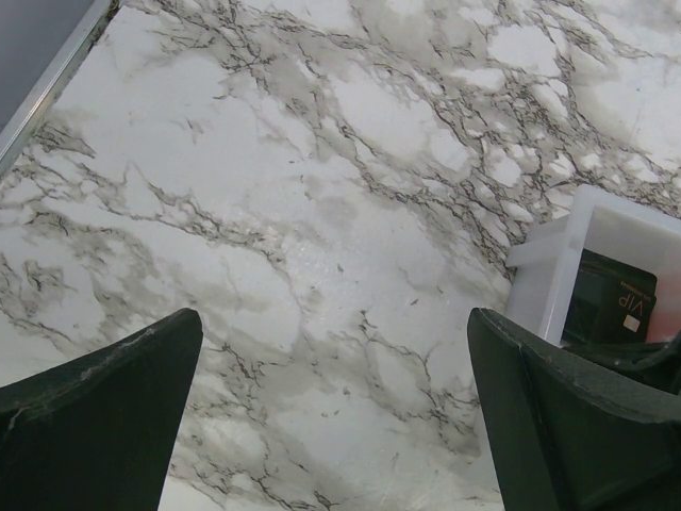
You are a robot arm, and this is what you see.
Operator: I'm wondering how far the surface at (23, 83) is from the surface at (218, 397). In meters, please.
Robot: About 0.253 meters.
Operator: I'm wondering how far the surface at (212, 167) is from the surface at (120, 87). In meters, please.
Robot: About 0.083 meters.
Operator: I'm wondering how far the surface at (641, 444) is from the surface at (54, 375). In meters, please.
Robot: About 0.101 meters.
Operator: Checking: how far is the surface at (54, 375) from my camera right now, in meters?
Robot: About 0.091 meters.
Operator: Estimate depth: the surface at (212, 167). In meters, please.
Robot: About 0.315 meters.
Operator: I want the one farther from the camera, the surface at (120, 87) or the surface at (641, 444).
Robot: The surface at (120, 87).
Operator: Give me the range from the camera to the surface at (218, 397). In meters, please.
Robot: About 0.296 meters.
